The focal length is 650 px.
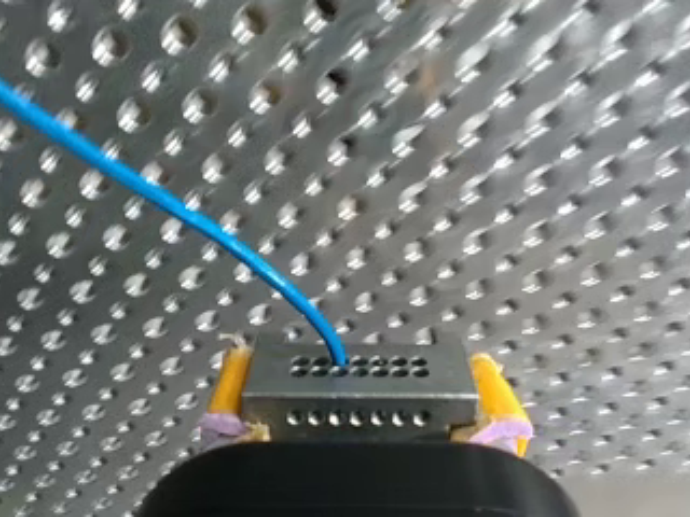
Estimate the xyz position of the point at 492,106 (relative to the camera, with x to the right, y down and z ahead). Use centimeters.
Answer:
(4.4, -4.5, 19.3)

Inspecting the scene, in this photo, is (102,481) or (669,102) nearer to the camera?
(669,102)

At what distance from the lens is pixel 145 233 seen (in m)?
0.220

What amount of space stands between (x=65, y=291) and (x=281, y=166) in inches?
3.72

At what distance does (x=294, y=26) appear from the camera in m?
0.181

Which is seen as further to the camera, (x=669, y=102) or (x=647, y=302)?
(x=647, y=302)

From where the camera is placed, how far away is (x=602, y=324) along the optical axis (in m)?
0.241

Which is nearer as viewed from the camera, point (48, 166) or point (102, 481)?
point (48, 166)

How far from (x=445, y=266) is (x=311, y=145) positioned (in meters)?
0.064

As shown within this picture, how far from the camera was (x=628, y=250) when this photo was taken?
0.727 feet

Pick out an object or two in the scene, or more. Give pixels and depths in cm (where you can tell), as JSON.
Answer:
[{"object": "perforated table", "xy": [591, 216], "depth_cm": 21.5}, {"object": "blue cable", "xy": [123, 175]}, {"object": "connector", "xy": [361, 397], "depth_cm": 11.1}]

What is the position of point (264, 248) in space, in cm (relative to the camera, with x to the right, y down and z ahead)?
(-2.8, -0.3, 22.4)

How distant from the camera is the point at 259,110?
0.195 meters

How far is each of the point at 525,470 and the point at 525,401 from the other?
0.633 feet

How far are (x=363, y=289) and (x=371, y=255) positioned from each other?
15 mm

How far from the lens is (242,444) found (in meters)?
0.084

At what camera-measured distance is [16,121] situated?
0.198 metres

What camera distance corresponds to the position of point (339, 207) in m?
0.213
